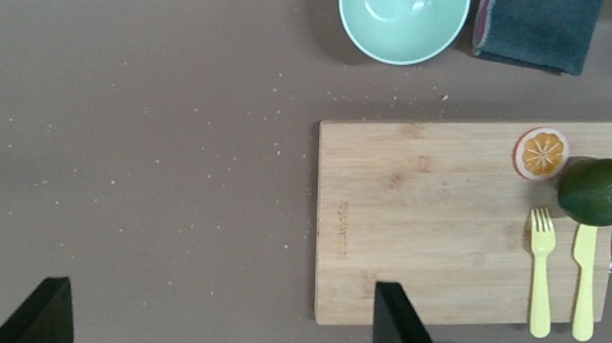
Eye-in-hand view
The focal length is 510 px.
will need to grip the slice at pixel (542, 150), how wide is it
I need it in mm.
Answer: About 58 mm
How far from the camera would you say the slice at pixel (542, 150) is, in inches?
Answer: About 21.0 in
